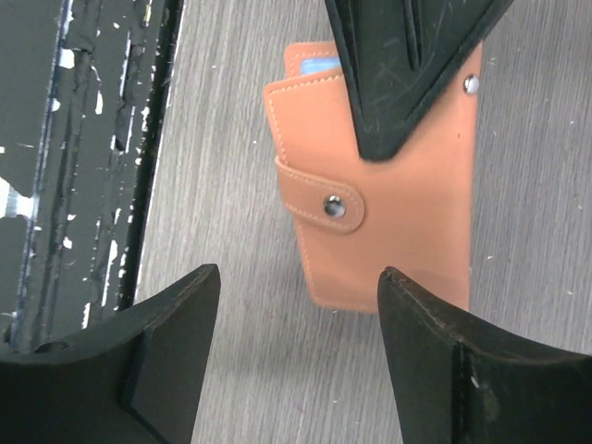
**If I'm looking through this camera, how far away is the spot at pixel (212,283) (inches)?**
Estimated at 5.6in.

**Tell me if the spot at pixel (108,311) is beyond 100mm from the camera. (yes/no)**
yes

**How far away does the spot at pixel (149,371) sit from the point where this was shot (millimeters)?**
It's about 84mm away.

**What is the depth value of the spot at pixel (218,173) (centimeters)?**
Roughly 24.8cm.

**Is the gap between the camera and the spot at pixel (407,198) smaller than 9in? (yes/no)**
yes

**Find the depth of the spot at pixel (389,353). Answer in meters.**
Around 0.129m.

